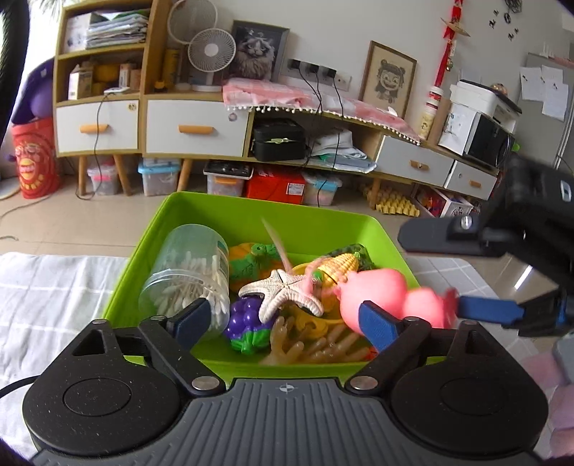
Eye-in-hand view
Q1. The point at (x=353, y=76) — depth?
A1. around 105.9 centimeters

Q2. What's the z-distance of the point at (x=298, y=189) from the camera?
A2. around 106.1 centimeters

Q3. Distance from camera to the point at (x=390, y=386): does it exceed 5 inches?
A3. no

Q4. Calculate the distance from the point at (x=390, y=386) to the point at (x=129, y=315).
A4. around 16.6 centimeters

